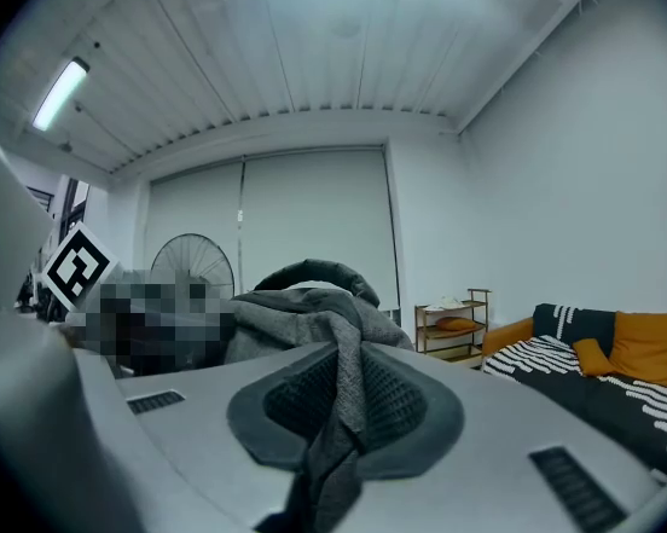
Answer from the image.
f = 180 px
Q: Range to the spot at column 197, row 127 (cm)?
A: 192.9 centimetres
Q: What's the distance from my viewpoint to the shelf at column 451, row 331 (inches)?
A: 67.0 inches
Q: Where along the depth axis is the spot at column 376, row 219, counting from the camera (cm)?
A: 228.4 centimetres
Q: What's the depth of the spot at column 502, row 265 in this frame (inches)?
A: 68.9 inches
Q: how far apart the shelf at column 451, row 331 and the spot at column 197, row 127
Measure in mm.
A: 4236 millimetres
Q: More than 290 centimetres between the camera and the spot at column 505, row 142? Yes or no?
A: No
